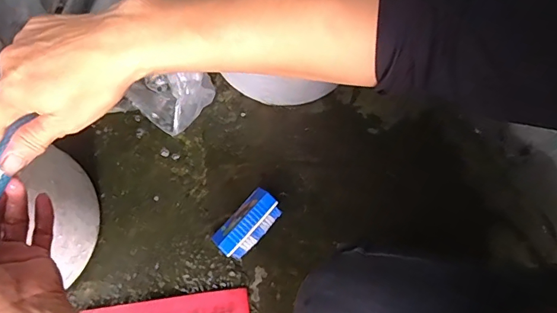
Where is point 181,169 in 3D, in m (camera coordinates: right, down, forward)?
(-0.158, 0.021, 0.702)

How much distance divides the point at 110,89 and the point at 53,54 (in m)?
0.038

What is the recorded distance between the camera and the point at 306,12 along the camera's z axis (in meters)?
0.262

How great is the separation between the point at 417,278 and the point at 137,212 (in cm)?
47.1

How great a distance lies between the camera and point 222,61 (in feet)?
0.887

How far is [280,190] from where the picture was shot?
701mm

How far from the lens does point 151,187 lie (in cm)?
69.3

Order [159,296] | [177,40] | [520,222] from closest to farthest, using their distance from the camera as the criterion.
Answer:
[177,40] < [159,296] < [520,222]

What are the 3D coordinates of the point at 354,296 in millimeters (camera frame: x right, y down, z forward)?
(57, 106, 325)

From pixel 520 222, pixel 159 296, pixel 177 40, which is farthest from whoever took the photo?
pixel 520 222

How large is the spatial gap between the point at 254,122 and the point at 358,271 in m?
0.412

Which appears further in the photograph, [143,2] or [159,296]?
[159,296]

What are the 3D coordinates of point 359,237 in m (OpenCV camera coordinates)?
(0.131, 0.132, 0.701)

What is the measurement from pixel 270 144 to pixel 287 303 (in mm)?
253

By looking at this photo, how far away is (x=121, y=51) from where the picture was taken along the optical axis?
0.837ft

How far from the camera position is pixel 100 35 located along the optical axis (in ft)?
0.842

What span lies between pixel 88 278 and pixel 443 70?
1.961 ft

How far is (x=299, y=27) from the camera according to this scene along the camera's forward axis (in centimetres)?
26.1

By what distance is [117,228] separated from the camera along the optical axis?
0.676 m

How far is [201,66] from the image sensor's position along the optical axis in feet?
0.891

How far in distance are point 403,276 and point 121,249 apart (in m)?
0.473

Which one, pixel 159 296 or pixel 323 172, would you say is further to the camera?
pixel 323 172

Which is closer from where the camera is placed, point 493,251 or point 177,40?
point 177,40
